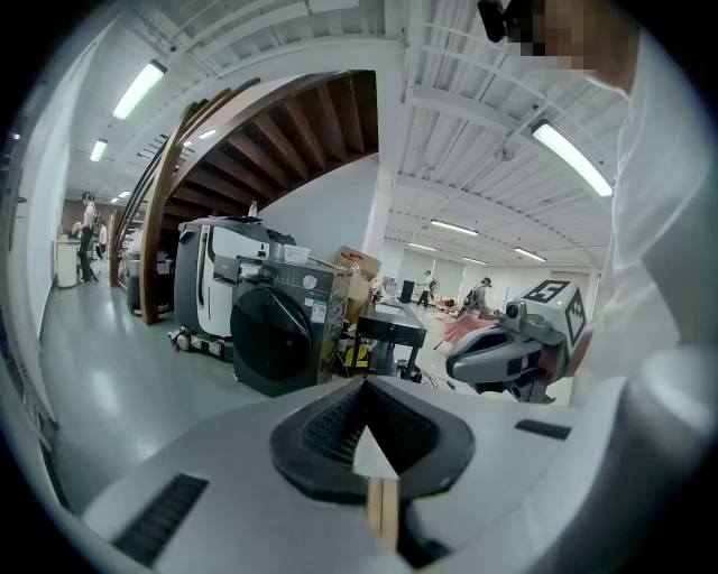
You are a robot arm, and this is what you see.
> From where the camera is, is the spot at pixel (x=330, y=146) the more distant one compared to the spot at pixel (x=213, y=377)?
Yes.
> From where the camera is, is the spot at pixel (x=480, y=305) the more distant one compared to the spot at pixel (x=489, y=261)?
No.
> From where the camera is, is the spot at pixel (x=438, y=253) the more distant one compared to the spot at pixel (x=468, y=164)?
Yes.
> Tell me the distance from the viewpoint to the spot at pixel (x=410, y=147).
It's roughly 1.82m from the lens.
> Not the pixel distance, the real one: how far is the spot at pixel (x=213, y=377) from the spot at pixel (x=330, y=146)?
Around 2.56m.
